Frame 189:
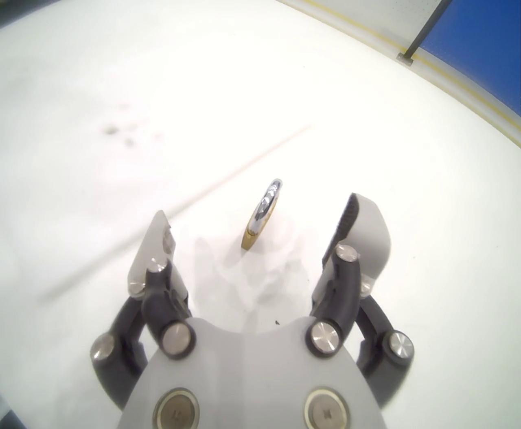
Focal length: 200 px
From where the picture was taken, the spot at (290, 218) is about 17 centimeters away.
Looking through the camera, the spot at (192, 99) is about 21 centimeters away.
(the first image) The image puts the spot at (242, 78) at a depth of 24 centimeters.
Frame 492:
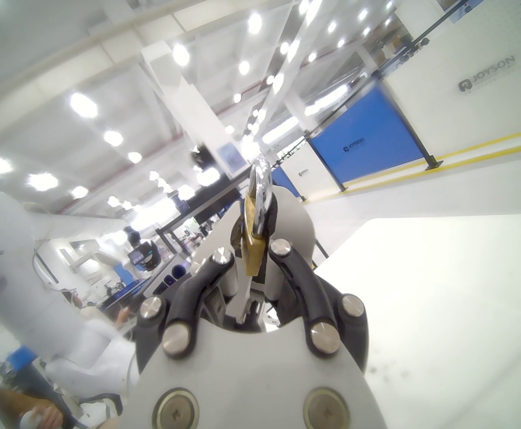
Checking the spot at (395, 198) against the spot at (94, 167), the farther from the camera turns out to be the spot at (94, 167).
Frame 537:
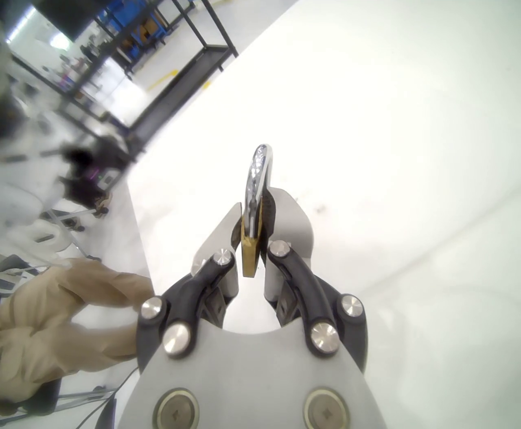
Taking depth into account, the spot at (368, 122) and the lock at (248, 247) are 19 centimeters apart.
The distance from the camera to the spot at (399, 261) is 14 centimeters.
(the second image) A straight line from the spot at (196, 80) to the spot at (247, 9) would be 118 centimeters long.
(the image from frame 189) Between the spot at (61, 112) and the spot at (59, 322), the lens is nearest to the spot at (59, 322).
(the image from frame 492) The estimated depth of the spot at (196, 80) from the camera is 298 centimeters.
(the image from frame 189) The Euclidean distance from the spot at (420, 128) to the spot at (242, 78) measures 25 centimeters.
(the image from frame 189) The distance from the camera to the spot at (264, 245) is 16 centimeters.
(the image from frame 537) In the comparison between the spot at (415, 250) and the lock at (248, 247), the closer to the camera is the lock at (248, 247).
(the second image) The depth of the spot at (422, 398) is 21 centimeters.
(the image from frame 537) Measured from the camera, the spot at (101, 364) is 55 centimeters away.
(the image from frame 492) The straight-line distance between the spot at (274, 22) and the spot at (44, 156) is 389 centimeters.
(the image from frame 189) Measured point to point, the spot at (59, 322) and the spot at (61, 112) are 20 centimeters apart.
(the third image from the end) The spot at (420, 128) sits 25 centimeters from the camera.
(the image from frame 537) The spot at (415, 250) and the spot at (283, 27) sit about 47 centimeters from each other.
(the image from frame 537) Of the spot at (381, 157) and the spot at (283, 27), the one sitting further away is the spot at (283, 27).
